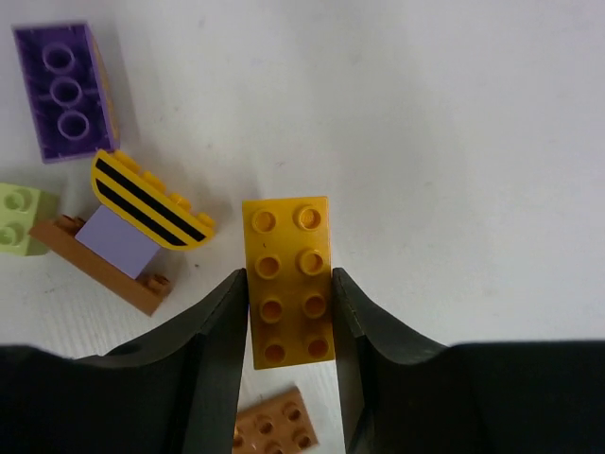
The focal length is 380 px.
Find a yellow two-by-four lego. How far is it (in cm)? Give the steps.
Position in the image: (286, 255)
Edge pixels: (285, 197), (293, 365)
Size in the image = √((293 - 285)² + (365 - 197)²) = 168 px
Real size ≈ 6.1 cm
Depth = focal length × real size / size in the image = 380 × 6.1 / 168 = 13.8 cm
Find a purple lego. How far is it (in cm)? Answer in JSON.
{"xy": [66, 90], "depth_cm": 17.6}
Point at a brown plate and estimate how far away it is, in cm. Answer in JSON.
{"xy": [95, 255], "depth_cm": 16.3}
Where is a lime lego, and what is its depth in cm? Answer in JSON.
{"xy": [19, 219], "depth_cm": 16.9}
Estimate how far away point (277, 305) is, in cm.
13.3
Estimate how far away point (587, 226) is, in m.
0.259
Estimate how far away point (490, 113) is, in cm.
24.6
